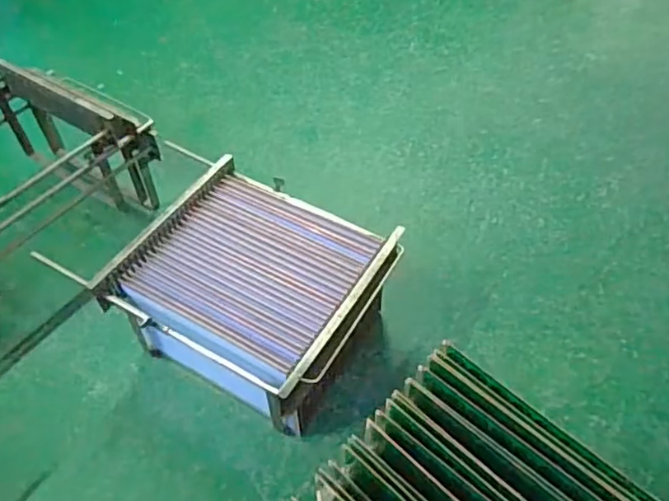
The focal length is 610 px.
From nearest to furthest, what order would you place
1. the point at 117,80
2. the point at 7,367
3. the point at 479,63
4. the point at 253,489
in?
the point at 253,489, the point at 7,367, the point at 117,80, the point at 479,63

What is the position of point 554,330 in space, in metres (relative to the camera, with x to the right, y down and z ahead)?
(0.492, 0.177, 1.359)

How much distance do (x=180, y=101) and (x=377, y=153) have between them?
0.638 metres

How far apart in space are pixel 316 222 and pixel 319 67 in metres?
0.983

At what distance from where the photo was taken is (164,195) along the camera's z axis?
1576 mm

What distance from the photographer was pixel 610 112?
1.923m

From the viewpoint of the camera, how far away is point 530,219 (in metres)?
1.605

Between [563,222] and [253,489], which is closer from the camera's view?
[253,489]

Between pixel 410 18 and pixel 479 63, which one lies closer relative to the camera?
pixel 479 63

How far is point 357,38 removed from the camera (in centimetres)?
221.4

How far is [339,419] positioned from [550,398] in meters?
0.438

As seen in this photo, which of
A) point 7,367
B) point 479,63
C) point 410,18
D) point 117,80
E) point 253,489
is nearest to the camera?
point 253,489

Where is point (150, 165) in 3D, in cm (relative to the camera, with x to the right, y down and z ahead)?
(-45.5, -21.1, 150.5)

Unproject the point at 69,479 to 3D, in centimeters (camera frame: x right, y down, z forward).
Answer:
(-48.9, 42.2, 112.4)

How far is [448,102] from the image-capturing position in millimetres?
1940

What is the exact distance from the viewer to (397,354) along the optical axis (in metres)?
1.290

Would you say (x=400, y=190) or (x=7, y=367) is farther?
(x=400, y=190)

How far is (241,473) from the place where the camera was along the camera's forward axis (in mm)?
1133

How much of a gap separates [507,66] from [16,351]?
1.732m

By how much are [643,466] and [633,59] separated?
1.576 meters

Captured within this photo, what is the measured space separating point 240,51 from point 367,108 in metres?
0.559

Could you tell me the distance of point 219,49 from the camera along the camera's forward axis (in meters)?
2.159

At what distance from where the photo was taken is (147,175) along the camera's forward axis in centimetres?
151.6
